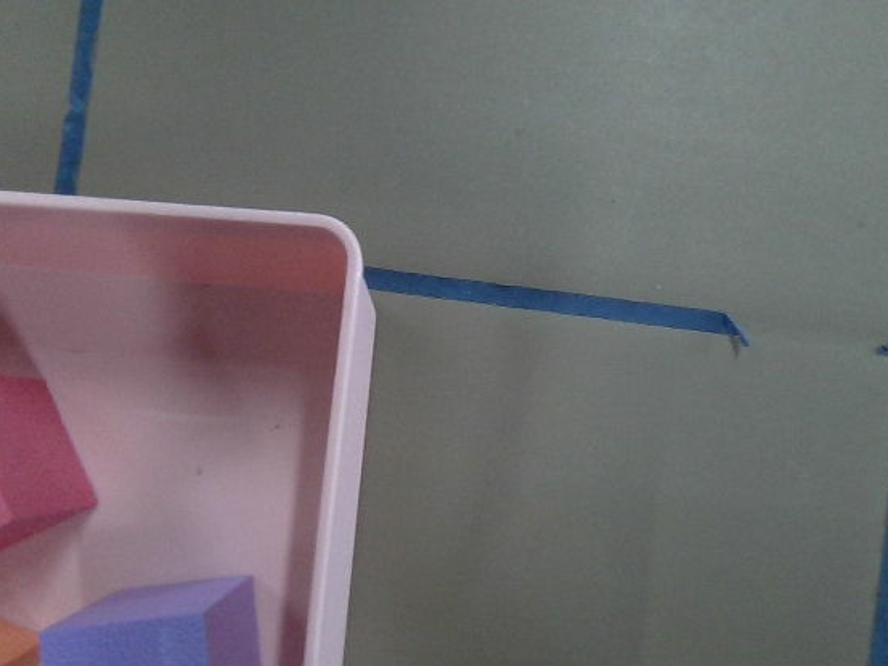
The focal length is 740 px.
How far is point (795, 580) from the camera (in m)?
0.336
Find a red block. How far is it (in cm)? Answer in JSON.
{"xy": [28, 480], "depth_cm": 29.3}
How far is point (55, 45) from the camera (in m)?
0.343
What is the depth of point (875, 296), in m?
0.339
